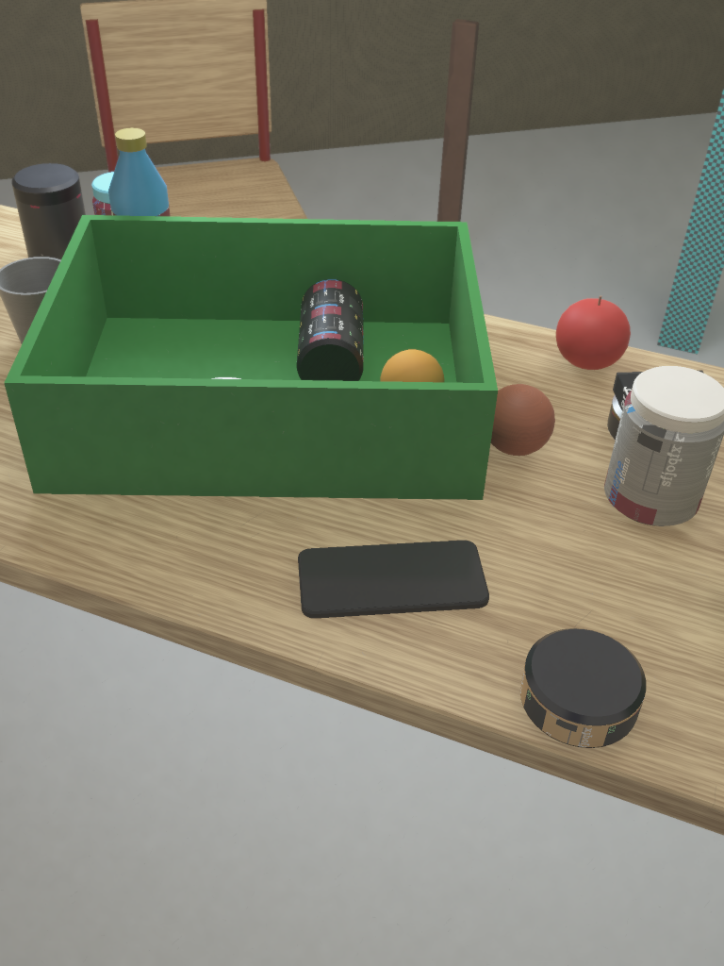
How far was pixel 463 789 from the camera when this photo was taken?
1.680 metres

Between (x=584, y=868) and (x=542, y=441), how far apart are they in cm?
96.8

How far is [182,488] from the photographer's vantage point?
866 millimetres

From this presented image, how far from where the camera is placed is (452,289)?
3.463ft

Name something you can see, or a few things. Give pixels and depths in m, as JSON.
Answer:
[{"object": "phone", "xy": [391, 578], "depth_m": 0.791}, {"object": "ball", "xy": [521, 420], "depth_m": 0.879}]

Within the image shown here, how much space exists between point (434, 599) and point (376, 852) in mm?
960

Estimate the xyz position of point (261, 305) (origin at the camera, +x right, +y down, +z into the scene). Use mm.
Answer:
(-110, -195, 1077)

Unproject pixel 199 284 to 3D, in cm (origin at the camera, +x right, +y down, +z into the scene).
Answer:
(-17.6, -21.5, 106.0)

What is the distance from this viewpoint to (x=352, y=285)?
41.78 inches

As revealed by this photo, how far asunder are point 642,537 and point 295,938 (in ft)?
3.174

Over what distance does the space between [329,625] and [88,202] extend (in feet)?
9.617

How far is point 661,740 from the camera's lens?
0.690m

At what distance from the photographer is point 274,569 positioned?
31.77 inches

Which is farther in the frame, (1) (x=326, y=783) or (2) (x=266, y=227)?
(1) (x=326, y=783)

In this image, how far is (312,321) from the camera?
3.206 feet

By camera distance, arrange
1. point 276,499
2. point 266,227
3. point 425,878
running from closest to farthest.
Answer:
point 276,499 < point 266,227 < point 425,878

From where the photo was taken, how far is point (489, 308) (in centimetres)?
287.4

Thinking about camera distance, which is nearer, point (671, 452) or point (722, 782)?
point (722, 782)
